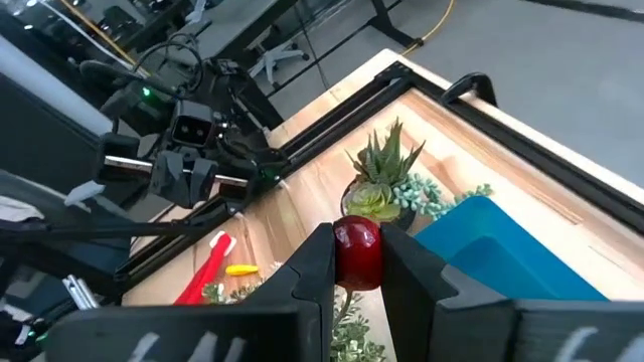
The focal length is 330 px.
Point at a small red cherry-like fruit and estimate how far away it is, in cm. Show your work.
Location: (356, 230)
Endpoints: (356, 216), (359, 289)
Size in the image = √((359 - 356)² + (289 - 216)²) = 73 px
Actual size ≈ 2.2 cm
Depth = focal length × actual size / size in the image = 330 × 2.2 / 73 = 9.9 cm
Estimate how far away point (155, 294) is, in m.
0.619
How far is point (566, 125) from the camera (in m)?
1.373
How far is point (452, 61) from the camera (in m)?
1.999
